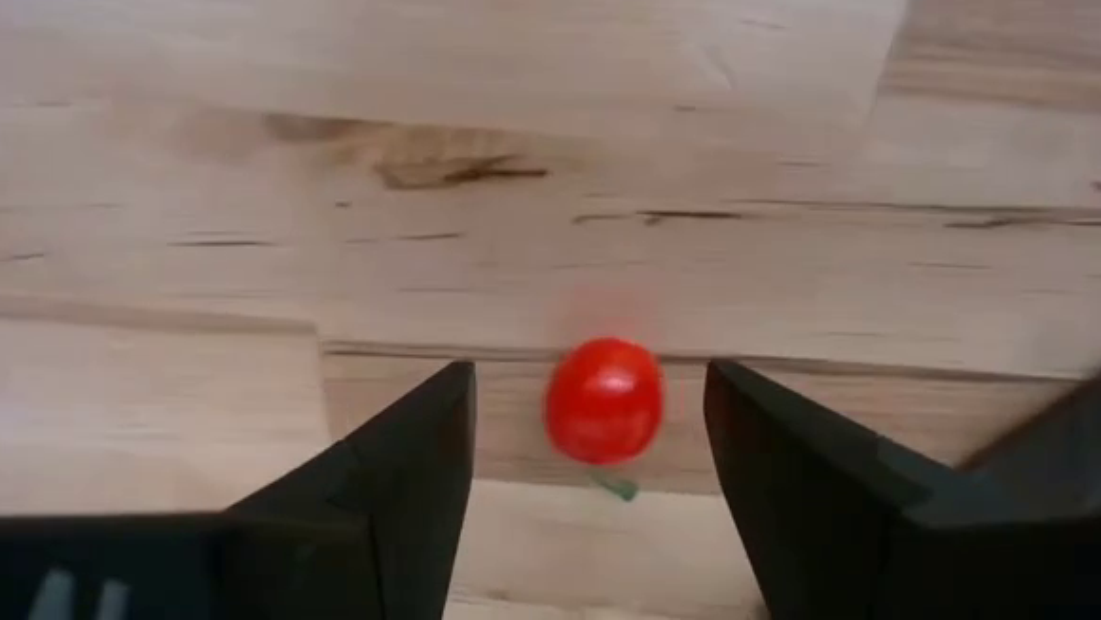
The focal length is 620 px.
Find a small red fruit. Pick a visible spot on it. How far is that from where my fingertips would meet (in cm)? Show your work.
Where the fingertips would meet: pixel (600, 383), depth: about 10.9 cm
Small red fruit: pixel (603, 399), depth: about 11.9 cm
Forward = object depth - fingertip depth = 11.9 - 10.9 = 1.0 cm
Right of the fingertips: about 0.2 cm
Down from the fingertips: about 0.5 cm
Distance = sqrt(forward^2 + right^2 + down^2) = sqrt(1.0^2 + 0.2^2 + 0.5^2) = 1.1 cm
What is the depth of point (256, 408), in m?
0.14
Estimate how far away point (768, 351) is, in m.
0.13
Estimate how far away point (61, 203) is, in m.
0.11
